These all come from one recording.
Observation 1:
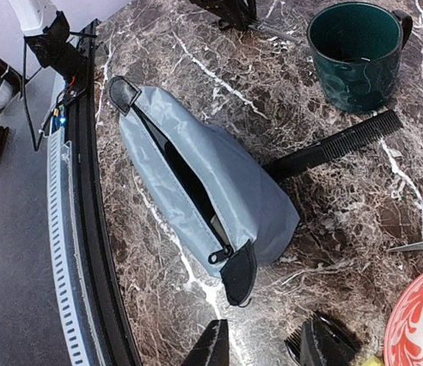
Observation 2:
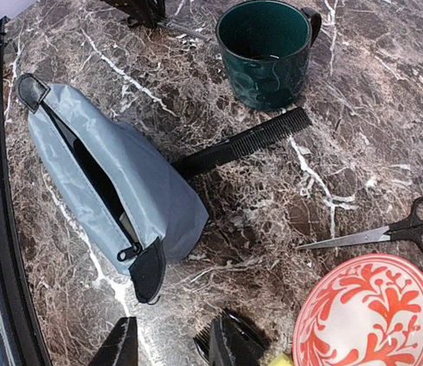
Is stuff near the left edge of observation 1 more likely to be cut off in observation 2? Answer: yes
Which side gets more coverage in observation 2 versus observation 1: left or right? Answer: right
